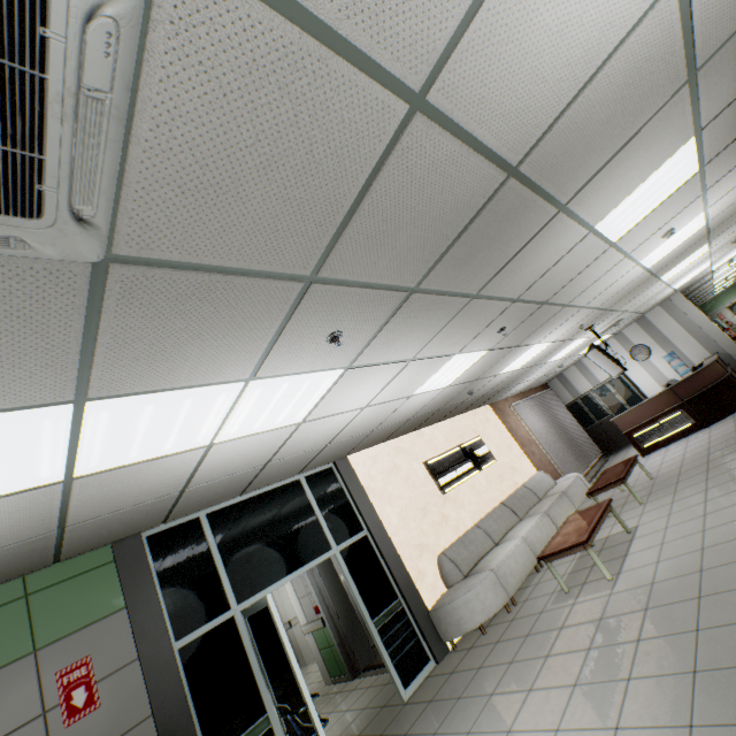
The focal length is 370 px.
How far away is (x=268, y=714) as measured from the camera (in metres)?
3.98

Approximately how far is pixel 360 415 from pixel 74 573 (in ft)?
11.5

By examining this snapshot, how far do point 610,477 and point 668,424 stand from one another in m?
3.75

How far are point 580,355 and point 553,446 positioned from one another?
11.7 feet

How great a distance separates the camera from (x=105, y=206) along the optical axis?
1231mm

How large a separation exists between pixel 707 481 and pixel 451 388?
166 inches

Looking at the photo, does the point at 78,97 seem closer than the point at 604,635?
Yes

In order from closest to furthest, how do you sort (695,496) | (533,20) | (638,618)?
(533,20) → (638,618) → (695,496)

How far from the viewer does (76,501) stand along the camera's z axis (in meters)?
2.91

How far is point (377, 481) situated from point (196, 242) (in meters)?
5.89

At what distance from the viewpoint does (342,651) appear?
22.6 ft

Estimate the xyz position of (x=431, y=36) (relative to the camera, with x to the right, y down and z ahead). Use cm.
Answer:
(23, -122, 135)

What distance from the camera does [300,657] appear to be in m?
10.1

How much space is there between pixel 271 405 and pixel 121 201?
219cm

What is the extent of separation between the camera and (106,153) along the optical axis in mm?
1107

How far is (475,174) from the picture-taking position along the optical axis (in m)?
2.11

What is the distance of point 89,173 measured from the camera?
3.67 feet

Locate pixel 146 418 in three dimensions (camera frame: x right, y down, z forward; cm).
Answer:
(-147, 33, 244)

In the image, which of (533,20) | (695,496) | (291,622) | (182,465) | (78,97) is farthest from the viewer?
(291,622)

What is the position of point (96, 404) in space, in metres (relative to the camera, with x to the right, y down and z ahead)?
(-1.53, 0.20, 2.08)

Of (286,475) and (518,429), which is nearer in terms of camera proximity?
(286,475)

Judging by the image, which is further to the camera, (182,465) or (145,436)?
(182,465)

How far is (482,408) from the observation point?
415 inches
